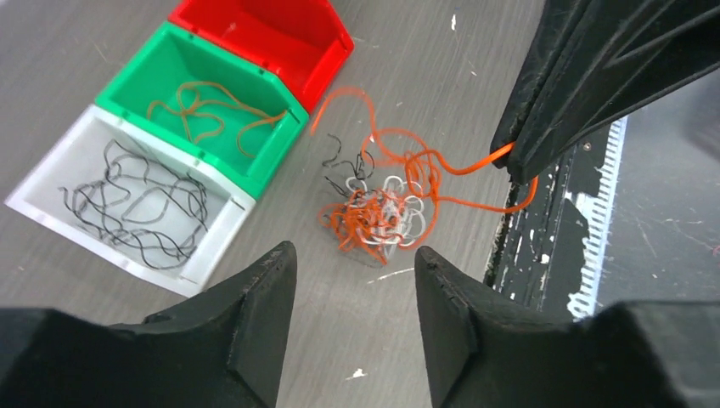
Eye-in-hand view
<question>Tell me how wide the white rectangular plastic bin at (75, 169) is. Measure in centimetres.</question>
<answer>11.9 centimetres</answer>
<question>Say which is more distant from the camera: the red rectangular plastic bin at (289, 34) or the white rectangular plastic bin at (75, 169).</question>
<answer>the red rectangular plastic bin</answer>
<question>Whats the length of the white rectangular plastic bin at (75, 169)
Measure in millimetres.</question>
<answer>190 millimetres</answer>
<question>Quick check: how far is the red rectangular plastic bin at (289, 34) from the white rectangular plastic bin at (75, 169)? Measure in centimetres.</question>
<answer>30.6 centimetres</answer>
